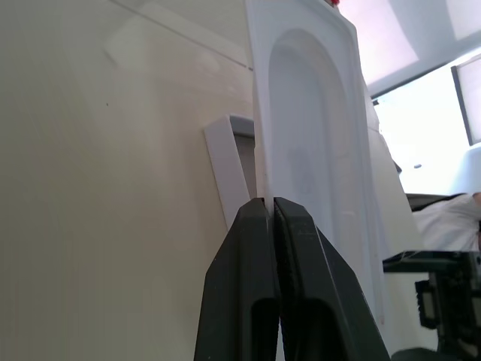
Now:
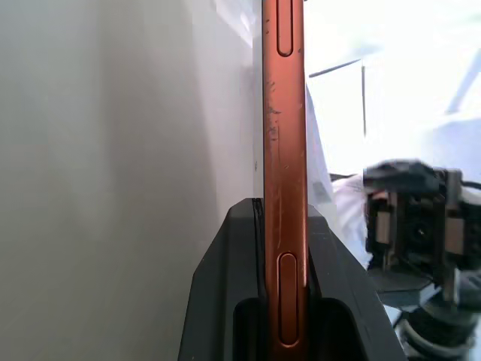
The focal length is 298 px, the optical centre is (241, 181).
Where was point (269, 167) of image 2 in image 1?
moved
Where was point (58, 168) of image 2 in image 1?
out of view
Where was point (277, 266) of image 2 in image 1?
moved
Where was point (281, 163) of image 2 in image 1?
moved
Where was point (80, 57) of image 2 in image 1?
out of view
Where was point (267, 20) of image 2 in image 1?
moved
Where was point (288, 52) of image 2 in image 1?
moved
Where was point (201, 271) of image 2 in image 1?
on the gripper
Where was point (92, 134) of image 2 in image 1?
out of view
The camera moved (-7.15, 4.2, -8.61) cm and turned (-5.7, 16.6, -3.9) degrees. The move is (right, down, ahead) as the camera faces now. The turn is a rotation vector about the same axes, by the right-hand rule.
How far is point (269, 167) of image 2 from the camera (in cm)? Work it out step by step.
Same point in image 1: it moved, so can't triangulate
Estimated depth ≈ 6.3 cm
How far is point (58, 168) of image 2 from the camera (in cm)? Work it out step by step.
Same point in image 1: out of view, so can't triangulate
Estimated depth ≈ 9.6 cm
